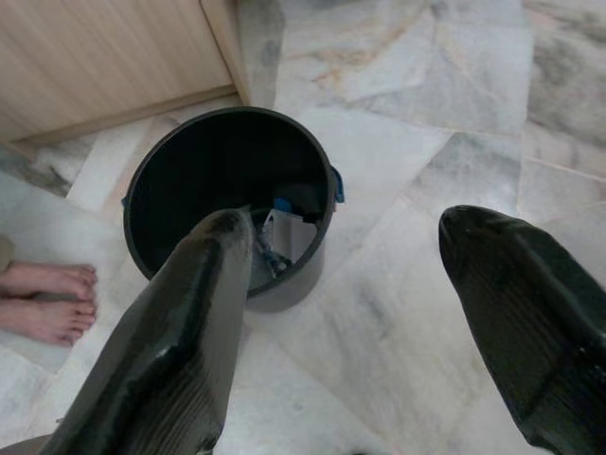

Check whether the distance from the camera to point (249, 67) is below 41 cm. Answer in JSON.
{"value": false}
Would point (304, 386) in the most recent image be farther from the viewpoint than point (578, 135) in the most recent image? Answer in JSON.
{"value": false}
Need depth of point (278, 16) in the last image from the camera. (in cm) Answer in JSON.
{"value_cm": 99.7}
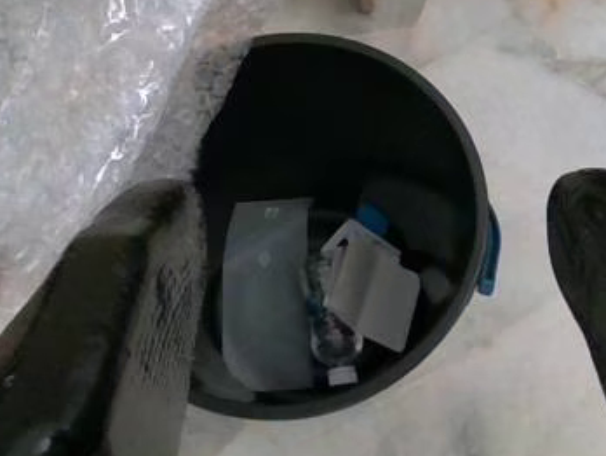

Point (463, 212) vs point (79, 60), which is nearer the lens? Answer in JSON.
{"value": "point (79, 60)"}
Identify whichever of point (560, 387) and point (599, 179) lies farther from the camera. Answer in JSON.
{"value": "point (560, 387)"}
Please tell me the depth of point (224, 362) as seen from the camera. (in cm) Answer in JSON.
{"value_cm": 72.7}
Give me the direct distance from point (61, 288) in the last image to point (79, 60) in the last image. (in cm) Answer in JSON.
{"value_cm": 16.9}
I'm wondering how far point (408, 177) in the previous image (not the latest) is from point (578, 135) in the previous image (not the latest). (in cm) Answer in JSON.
{"value_cm": 35.8}
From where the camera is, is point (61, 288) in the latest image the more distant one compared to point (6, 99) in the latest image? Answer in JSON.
{"value": false}
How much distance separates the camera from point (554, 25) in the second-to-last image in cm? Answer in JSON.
{"value_cm": 87.8}
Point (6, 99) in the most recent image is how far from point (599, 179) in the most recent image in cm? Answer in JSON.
{"value_cm": 18.3}
